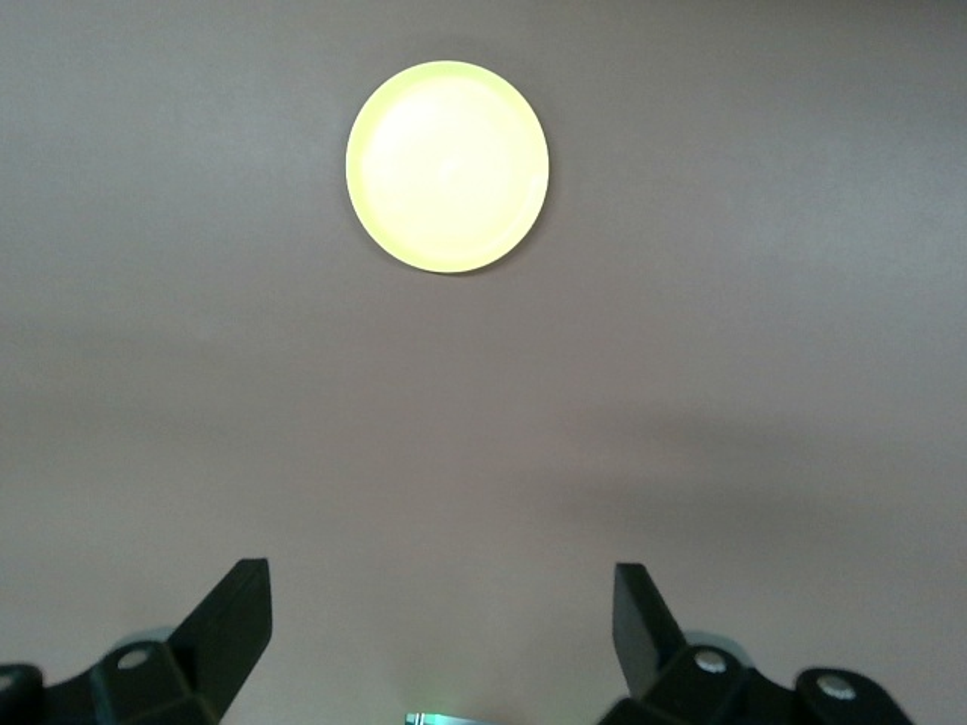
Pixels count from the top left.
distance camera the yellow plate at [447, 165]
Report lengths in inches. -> About 21.4 in.
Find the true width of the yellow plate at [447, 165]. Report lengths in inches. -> About 7.2 in.
